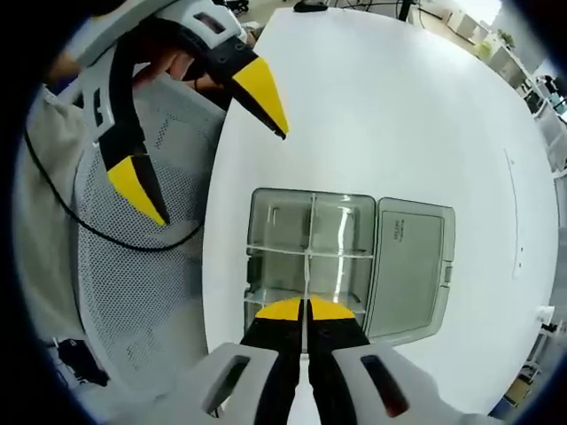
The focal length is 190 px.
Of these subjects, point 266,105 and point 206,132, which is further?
point 206,132

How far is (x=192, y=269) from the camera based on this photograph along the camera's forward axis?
242mm

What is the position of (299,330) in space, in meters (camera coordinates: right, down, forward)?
(0.002, 0.050, 0.071)

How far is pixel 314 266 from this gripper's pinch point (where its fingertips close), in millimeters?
75

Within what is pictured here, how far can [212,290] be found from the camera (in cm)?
21.1

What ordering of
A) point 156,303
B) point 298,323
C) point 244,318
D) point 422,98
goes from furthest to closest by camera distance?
point 422,98 > point 156,303 > point 244,318 > point 298,323

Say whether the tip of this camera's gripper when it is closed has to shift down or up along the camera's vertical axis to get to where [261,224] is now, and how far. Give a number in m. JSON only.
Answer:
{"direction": "up", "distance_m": 0.047}

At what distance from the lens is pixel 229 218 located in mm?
219

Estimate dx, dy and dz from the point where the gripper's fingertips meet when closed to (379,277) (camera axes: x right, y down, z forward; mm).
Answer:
(70, 4, 36)

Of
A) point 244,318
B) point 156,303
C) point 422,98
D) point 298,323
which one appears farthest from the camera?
point 422,98

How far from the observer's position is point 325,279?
20.0 centimetres

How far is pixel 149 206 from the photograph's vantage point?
82 mm

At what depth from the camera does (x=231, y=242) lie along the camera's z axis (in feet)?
0.71

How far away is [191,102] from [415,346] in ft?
1.57

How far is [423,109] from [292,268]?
0.32 m

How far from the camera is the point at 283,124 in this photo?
0.10 m

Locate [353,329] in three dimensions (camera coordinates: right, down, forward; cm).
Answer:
(2.6, 5.0, 6.9)

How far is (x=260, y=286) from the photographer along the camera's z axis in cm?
19.0

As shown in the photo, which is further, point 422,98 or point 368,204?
point 422,98

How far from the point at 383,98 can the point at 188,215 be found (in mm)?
340

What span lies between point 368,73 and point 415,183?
208mm

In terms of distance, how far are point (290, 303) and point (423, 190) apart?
0.22 metres

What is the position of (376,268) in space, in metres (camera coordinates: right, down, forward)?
(0.078, 0.050, 0.164)

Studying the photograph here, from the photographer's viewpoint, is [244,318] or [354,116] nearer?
[244,318]

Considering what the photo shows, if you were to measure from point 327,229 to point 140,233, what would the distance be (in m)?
0.24

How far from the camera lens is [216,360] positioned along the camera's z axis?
0.05 meters

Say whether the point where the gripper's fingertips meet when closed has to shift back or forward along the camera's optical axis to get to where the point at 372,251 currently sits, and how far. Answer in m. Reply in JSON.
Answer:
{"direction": "forward", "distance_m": 0.038}
